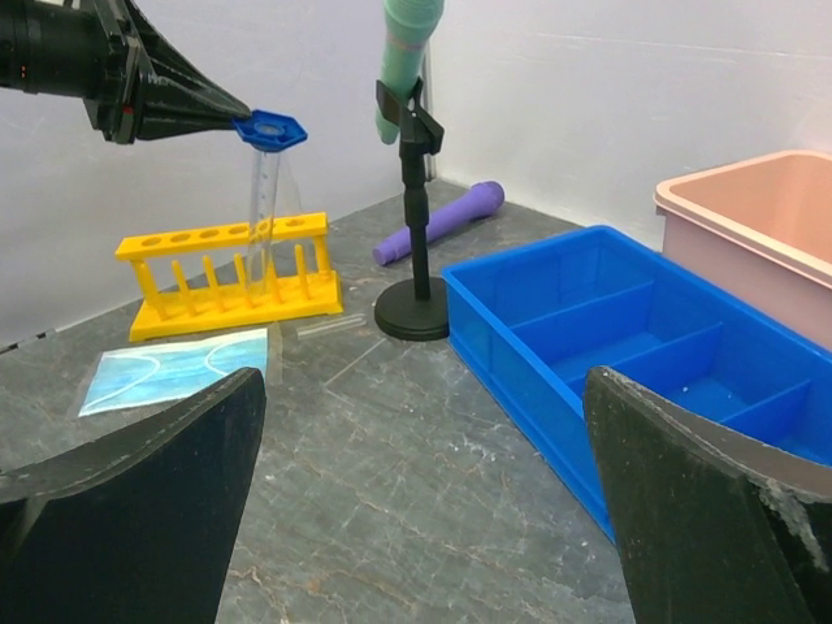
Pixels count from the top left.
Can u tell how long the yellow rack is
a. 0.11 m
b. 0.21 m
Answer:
b. 0.21 m
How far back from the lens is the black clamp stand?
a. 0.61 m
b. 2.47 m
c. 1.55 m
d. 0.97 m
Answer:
a. 0.61 m
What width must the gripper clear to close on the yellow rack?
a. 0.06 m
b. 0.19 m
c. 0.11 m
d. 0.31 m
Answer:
c. 0.11 m
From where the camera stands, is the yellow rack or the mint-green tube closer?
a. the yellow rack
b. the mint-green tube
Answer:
b. the mint-green tube
